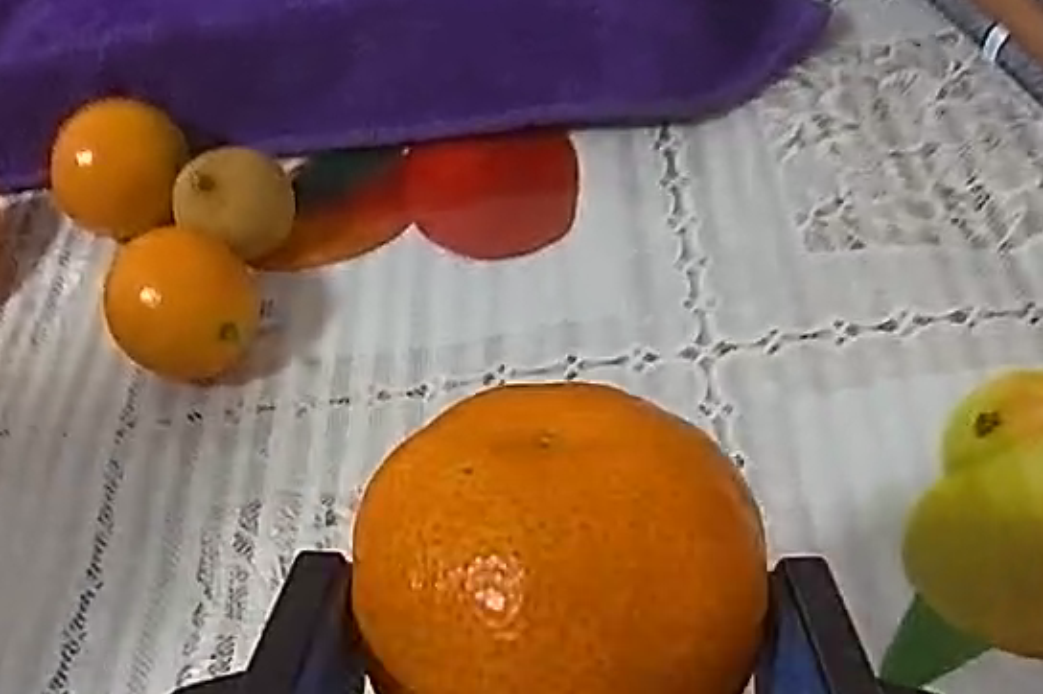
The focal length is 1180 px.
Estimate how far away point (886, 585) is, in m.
0.189
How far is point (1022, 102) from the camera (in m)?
0.272
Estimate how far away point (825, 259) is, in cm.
24.5
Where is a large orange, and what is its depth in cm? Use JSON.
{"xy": [562, 562], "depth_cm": 10.1}
